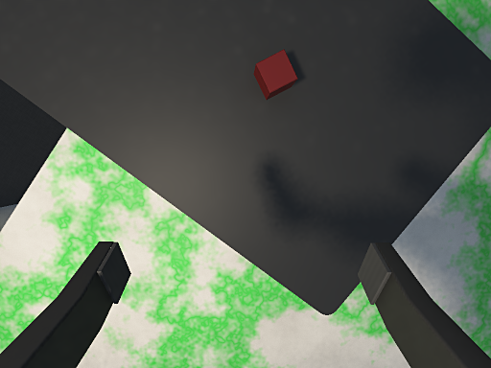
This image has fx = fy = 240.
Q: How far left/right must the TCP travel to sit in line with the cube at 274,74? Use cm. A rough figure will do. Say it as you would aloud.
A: Three centimetres right
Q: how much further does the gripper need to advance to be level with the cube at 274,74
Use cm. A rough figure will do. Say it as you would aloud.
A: Twenty-one centimetres
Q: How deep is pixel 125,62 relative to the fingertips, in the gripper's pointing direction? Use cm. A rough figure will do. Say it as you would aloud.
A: Twenty-five centimetres
